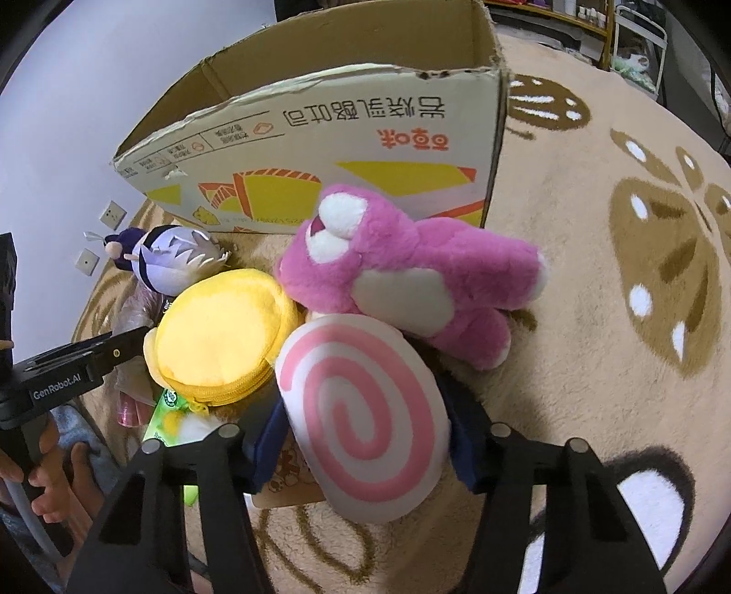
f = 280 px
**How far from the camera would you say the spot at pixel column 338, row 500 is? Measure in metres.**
Around 0.079 metres.

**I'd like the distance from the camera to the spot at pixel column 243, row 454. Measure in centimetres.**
Around 7.0 centimetres.

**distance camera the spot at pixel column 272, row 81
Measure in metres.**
Around 0.190 metres.

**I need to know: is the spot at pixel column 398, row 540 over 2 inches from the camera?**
Yes.

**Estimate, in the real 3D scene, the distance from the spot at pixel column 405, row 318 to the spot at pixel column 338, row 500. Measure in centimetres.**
Around 7.7 centimetres.

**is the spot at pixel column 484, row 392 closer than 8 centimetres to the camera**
No.

